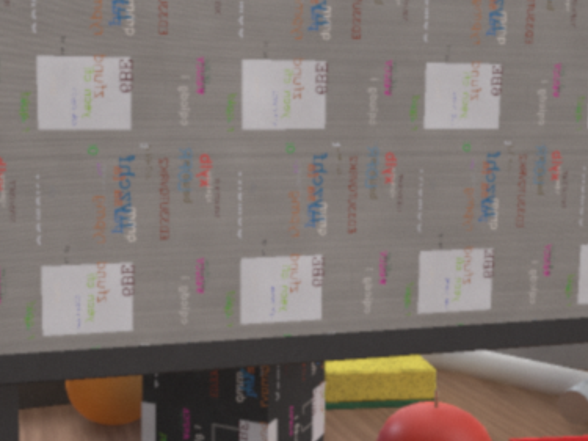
- camera proximity the sponge at (378, 383) vs point (79, 135): point (79, 135)
- point (446, 363) vs point (450, 226) farther: point (446, 363)
- real distance point (372, 52) to the sponge at (378, 383) (centimeters): 43
- more distant of point (90, 127) / point (421, 421): point (421, 421)
- camera depth of point (372, 52) (centimeters): 34
